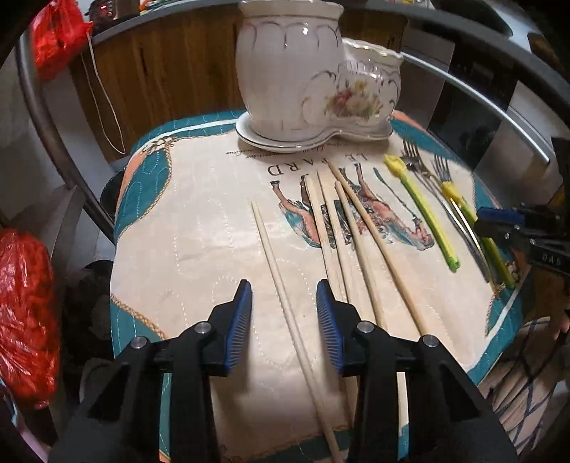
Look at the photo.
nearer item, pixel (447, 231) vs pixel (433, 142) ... pixel (447, 231)
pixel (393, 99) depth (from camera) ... 17.1 cm
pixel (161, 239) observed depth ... 14.4 cm
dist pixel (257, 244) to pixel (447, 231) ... 17.1 cm
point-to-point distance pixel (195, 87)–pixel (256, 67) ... 91.4 cm
